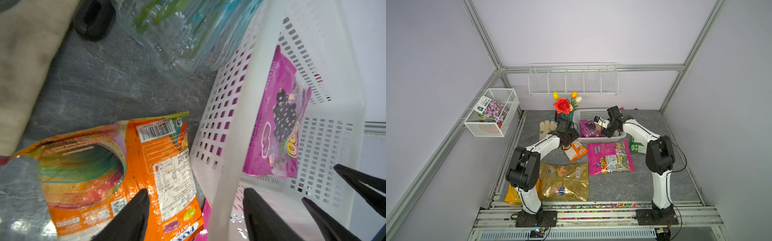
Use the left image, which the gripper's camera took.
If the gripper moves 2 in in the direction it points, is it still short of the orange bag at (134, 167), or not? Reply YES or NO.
NO.
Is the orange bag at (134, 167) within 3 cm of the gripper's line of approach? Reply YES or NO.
NO.
